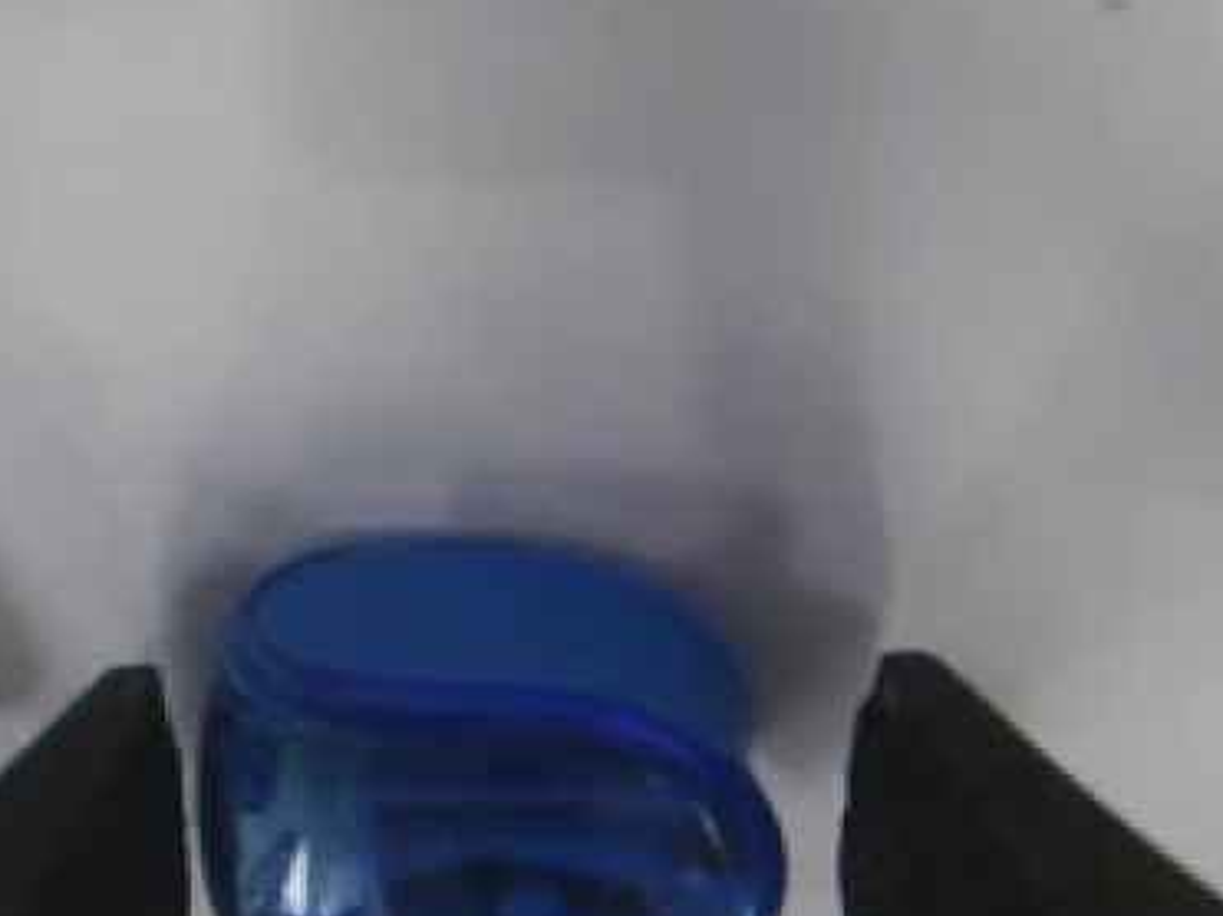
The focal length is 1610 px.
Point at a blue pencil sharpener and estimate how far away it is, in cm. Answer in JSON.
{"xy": [496, 851], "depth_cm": 10.1}
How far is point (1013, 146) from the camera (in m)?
0.104
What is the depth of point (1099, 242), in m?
0.107
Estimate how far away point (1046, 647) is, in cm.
12.3
